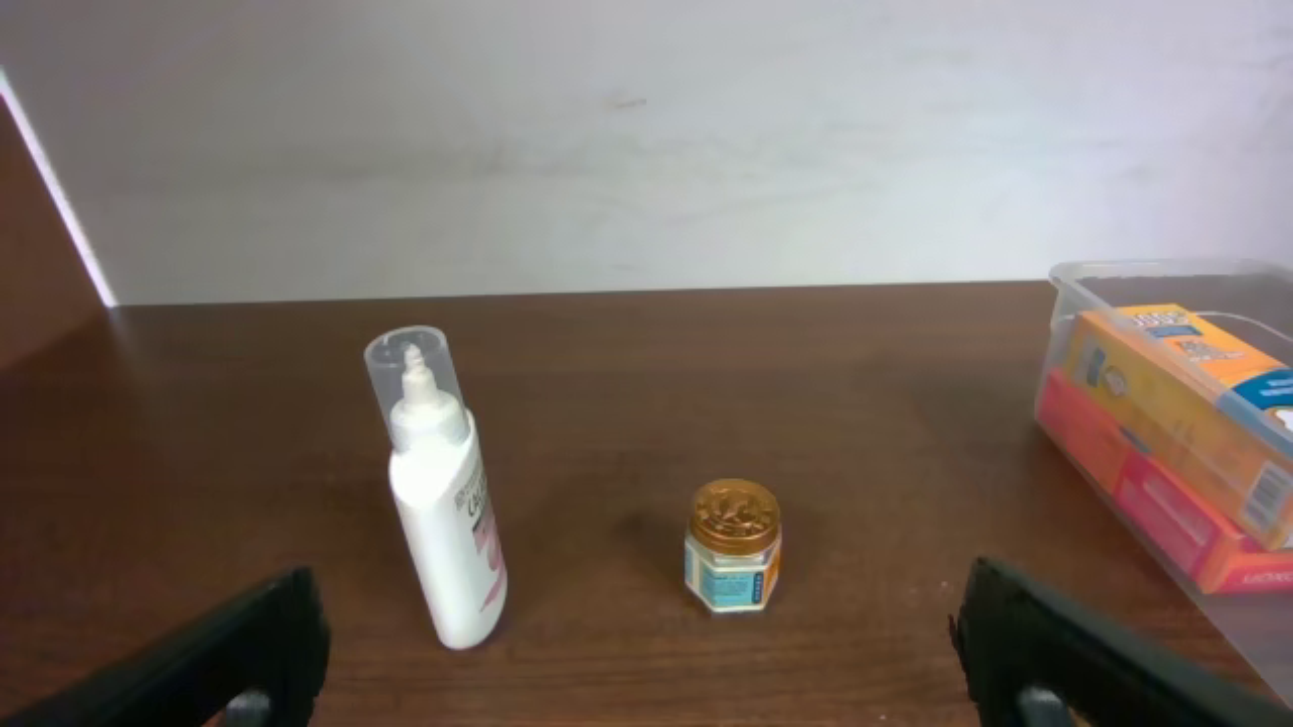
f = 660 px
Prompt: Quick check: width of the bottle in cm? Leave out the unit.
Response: 3.4

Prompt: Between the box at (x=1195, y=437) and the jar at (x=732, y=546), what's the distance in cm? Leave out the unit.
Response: 21.7

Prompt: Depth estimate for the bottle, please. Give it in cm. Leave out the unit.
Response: 24.6

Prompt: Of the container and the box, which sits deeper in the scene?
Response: container

